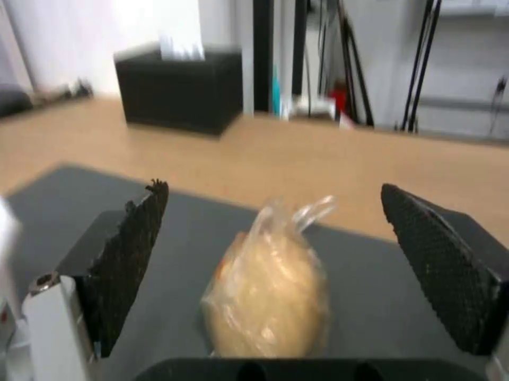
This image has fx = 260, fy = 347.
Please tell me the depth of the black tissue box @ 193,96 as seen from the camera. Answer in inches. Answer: It's roughly 17.3 inches from the lens.
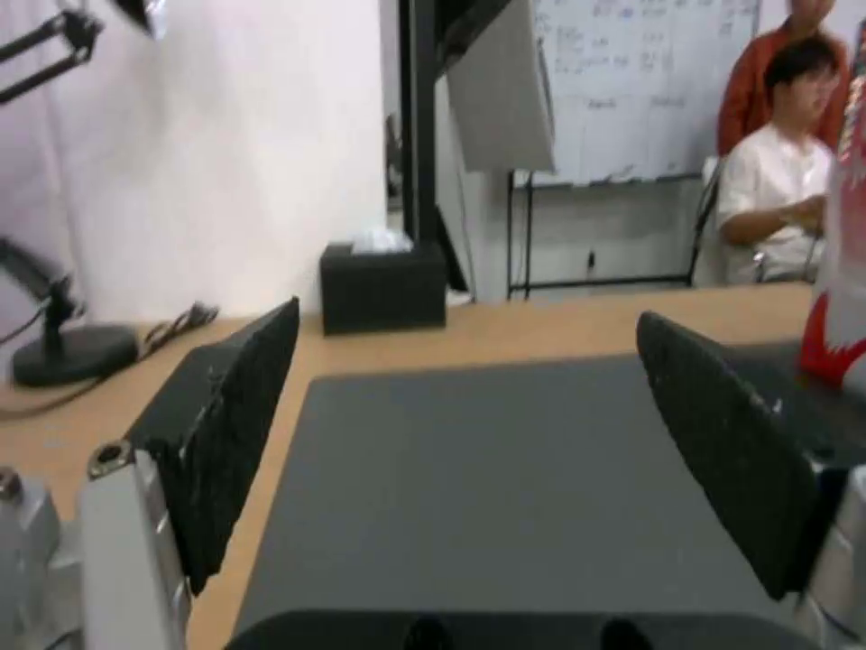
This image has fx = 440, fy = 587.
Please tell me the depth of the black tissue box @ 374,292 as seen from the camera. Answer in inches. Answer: It's roughly 27.3 inches from the lens.
